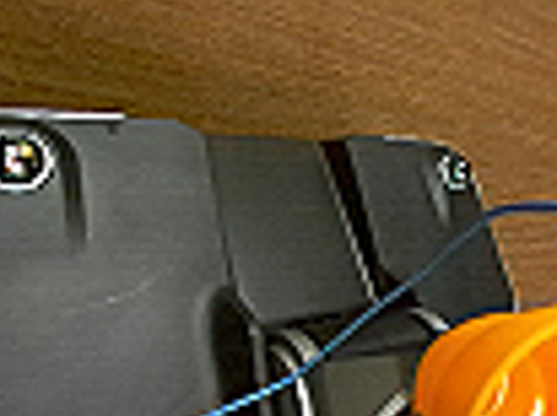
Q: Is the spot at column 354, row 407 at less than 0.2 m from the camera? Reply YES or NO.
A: NO
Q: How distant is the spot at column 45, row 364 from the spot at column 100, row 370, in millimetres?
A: approximately 39 mm
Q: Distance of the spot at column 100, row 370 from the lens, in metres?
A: approximately 0.418 m
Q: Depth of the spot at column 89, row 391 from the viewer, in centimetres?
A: approximately 41.0 cm
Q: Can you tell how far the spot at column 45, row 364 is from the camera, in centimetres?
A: approximately 40.8 cm
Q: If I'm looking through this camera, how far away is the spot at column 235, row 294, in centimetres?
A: approximately 47.0 cm
